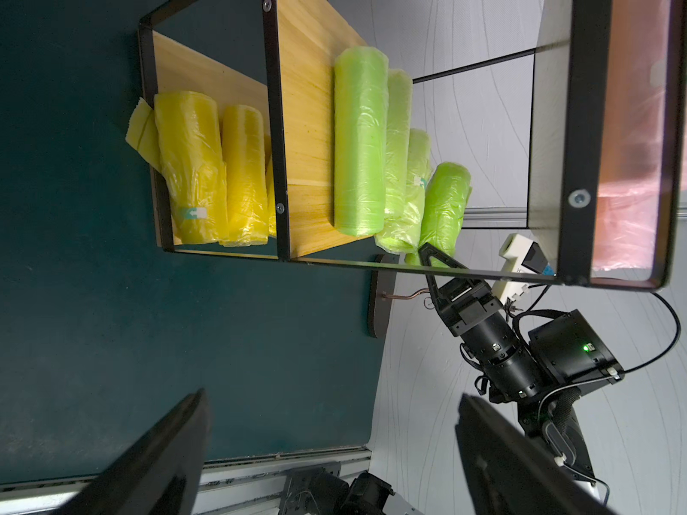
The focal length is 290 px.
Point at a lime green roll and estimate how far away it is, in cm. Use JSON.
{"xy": [447, 195], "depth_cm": 36.5}
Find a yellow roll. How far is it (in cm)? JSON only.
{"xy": [192, 165], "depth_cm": 25.8}
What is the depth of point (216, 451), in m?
0.369
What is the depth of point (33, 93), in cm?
21.6
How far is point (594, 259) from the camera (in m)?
0.136
